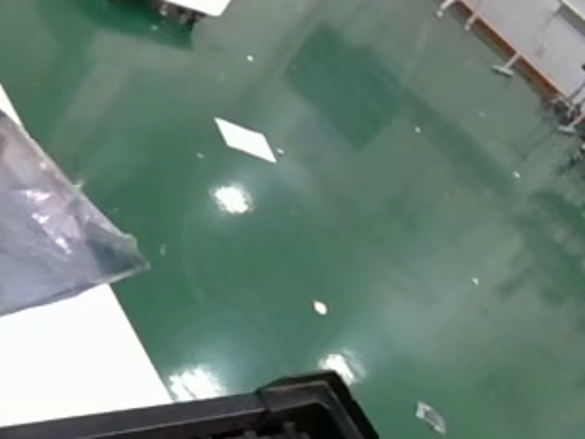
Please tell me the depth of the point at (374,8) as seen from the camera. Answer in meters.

I'd say 6.171 m.

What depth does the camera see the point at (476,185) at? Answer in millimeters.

Around 4435 mm.

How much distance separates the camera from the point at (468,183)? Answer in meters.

About 4.366 m from the camera.

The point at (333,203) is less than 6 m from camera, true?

yes

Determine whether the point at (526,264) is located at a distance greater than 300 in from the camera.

no

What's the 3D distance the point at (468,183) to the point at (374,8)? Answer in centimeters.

About 233.7 cm apart.

